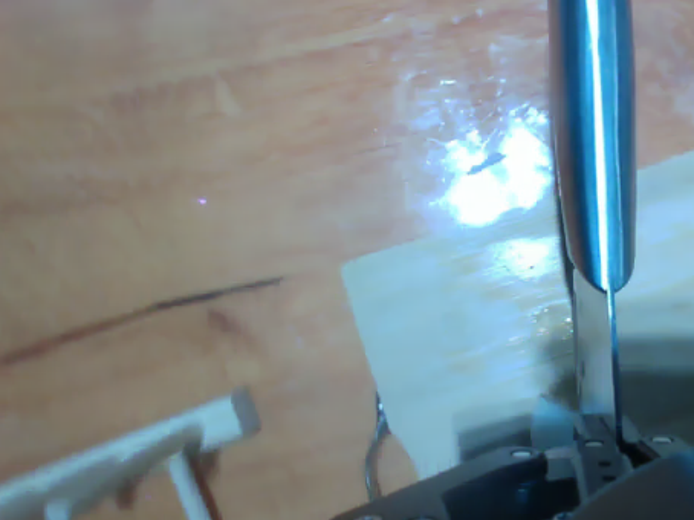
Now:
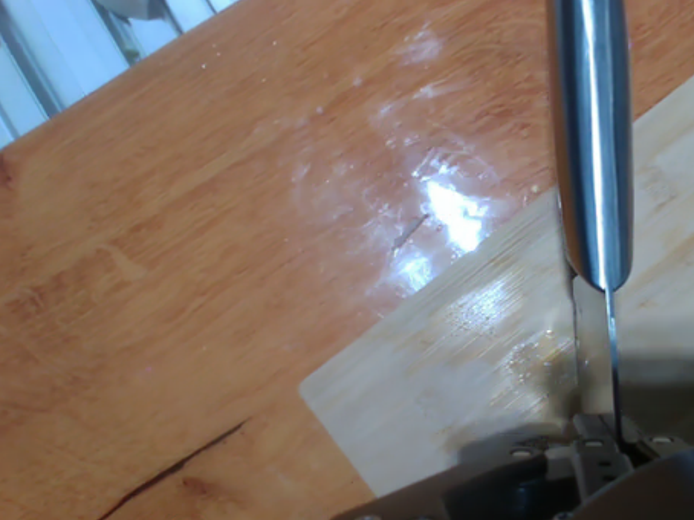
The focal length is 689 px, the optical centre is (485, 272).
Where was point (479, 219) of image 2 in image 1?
[551, 176]
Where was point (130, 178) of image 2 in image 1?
[256, 21]
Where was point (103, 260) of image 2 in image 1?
[207, 86]
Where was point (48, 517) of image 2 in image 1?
[80, 297]
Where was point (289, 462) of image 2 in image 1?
[309, 328]
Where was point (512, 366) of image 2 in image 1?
[538, 318]
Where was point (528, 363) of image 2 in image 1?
[552, 321]
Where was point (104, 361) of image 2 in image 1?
[177, 178]
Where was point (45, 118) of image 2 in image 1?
out of view
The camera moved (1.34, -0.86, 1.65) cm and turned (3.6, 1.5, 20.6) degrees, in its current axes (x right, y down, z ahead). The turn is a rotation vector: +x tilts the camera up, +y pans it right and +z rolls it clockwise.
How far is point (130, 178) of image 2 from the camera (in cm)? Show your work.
Same point in image 1: (256, 21)
Lens distortion: small
With the camera's turn undone = (256, 21) rotated by (-3.6, -1.5, -20.6) degrees = (174, 164)
Disparity in x = 174 − 130 = 44 px
Pixels from centre = 174 − 485 = -311 px
Depth = (focal length × move right − pixels from centre × move ahead) ÷ disparity = (689 × 1.34 − (-311) × 1.65) ÷ 44 = (923.26 − (-513.15)) ÷ 44 = 1436.41 ÷ 44 = 32.6 cm
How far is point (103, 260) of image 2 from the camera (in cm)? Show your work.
Same point in image 1: (207, 86)
Lens distortion: small
With the camera's turn undone = (207, 86) rotated by (-3.6, -1.5, -20.6) degrees = (149, 241)
Disparity in x = 149 − 103 = 46 px
Pixels from centre = 149 − 485 = -336 px
Depth = (focal length × move right − pixels from centre × move ahead) ÷ disparity = (689 × 1.34 − (-336) × 1.65) ÷ 46 = (923.26 − (-554.4)) ÷ 46 = 1477.66 ÷ 46 = 32.1 cm
